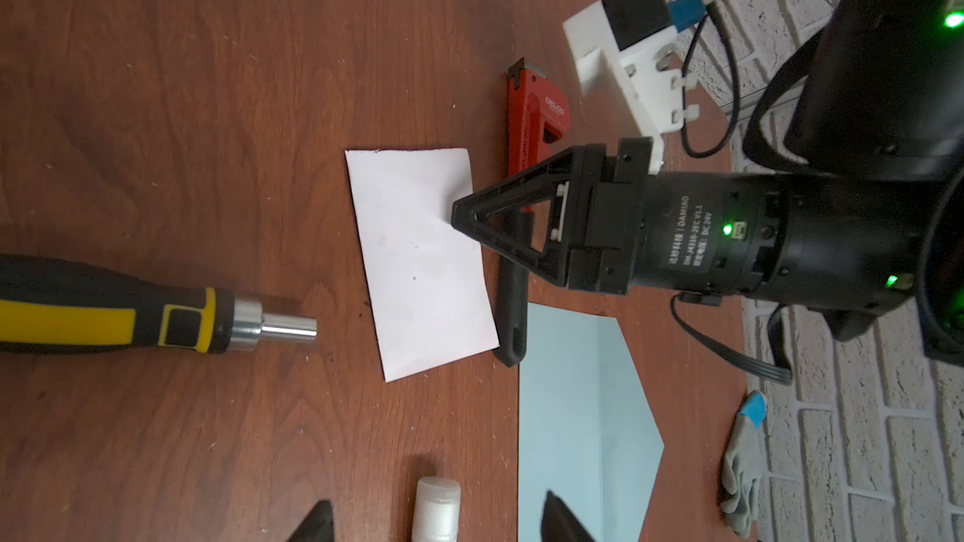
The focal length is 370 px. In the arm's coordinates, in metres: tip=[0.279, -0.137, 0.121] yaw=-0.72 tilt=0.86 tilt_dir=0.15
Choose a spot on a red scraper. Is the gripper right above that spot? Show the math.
Red scraper: pixel (536, 126)
Going straight down, the gripper lands at: (298, 446)
Gap right in the picture ≈ 0.165 m
Gap up in the picture ≈ 0.211 m
Picture right, in the arm's axes = (cos(yaw), sin(yaw)) = (cos(-0.72), sin(-0.72)) = (0.752, -0.659)
Picture up, in the arm's axes = (-sin(yaw), cos(yaw)) = (0.659, 0.752)
Move = gap right · picture right + gap up · picture up = 0.165 · (0.752, -0.659) + 0.211 · (0.659, 0.752) = (0.263, 0.050) m
Target = tip + move = (0.279, -0.137) + (0.263, 0.050) = (0.542, -0.087) m
Distance to move = √(0.263² + 0.050²) = 0.268 m
Lined up (within 0.02 m)? 0.268 ≥ 0.02, so no
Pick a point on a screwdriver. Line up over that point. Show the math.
Screwdriver: pixel (82, 304)
Going straight down, the gripper lands at: (298, 446)
Gap right in the picture ≈ -0.080 m
Gap up in the picture ≈ 0.055 m
Picture right, in the arm's axes = (cos(yaw), sin(yaw)) = (cos(-0.72), sin(-0.72)) = (0.752, -0.659)
Picture up, in the arm's axes = (-sin(yaw), cos(yaw)) = (0.659, 0.752)
Move = gap right · picture right + gap up · picture up = -0.080 · (0.752, -0.659) + 0.055 · (0.659, 0.752) = (-0.024, 0.094) m
Target = tip + move = (0.279, -0.137) + (-0.024, 0.094) = (0.255, -0.043) m
Distance to move = √((-0.024)² + 0.094²) = 0.097 m
Lined up already (within 0.02 m)? 0.097 ≥ 0.02, so no
